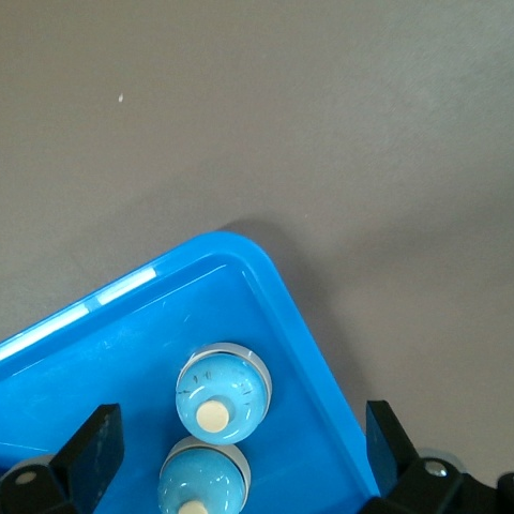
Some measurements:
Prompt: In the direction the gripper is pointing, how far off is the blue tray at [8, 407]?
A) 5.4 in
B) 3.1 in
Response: A)

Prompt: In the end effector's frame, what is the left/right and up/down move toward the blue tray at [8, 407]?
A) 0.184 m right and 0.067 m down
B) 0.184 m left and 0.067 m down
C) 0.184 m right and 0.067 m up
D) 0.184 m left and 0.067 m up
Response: B)

